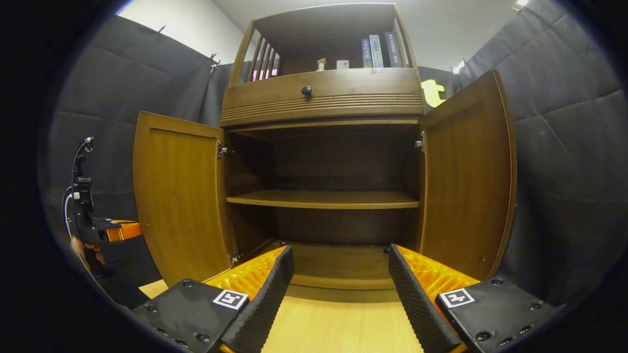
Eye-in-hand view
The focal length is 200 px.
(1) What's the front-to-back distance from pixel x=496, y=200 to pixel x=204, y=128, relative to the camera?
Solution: roughly 0.314 m
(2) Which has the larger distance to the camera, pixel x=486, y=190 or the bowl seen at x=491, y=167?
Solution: I don't see a bowl.
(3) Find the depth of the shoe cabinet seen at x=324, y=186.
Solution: roughly 0.808 m
